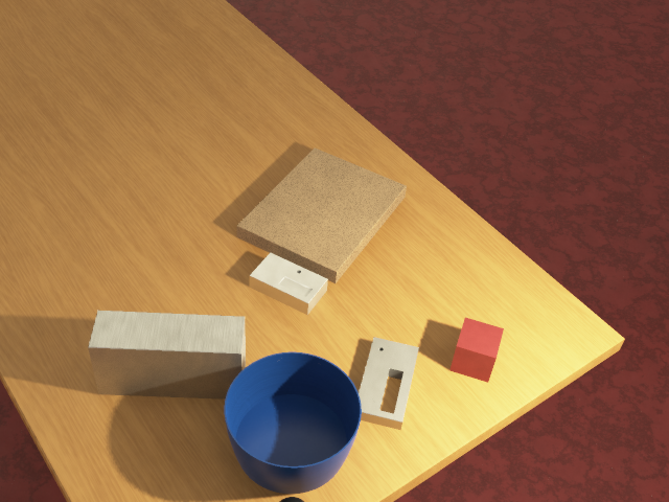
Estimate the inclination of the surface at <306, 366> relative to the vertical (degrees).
6

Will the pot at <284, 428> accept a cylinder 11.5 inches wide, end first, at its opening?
No.

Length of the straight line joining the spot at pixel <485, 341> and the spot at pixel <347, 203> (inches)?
13.0

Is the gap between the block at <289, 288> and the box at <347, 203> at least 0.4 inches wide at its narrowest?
Yes.

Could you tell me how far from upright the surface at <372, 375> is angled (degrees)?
90

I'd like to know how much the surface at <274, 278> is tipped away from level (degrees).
1

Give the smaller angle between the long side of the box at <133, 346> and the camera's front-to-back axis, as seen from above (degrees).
86

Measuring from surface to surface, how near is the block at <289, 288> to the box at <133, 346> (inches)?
4.5

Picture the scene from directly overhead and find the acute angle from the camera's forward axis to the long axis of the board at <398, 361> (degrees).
10

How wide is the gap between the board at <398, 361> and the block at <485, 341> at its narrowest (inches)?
1.8

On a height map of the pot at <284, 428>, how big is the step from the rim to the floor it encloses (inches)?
2.8

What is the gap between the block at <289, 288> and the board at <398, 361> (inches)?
4.0

